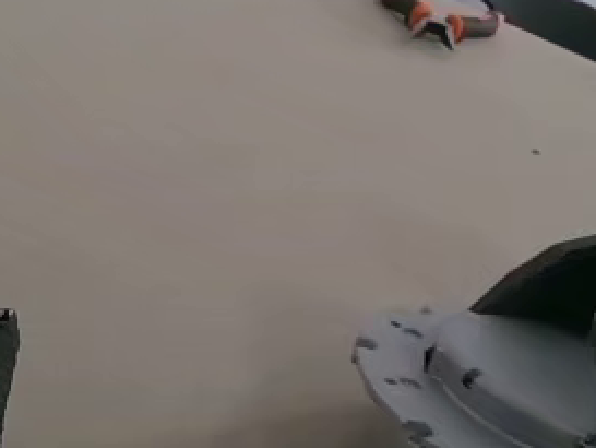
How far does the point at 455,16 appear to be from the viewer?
629 millimetres

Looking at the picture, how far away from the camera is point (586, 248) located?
0.719 feet

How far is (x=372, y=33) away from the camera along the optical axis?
607mm

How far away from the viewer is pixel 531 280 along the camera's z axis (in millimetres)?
220

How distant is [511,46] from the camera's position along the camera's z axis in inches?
26.57

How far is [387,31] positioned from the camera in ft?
2.042

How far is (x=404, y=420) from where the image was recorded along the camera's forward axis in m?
0.179

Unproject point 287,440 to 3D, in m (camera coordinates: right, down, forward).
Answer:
(-0.003, 0.057, 0.221)

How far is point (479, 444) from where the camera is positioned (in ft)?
0.574

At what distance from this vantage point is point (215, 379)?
235 millimetres

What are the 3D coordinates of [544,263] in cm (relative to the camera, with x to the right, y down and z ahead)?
(6.2, 1.0, 22.2)
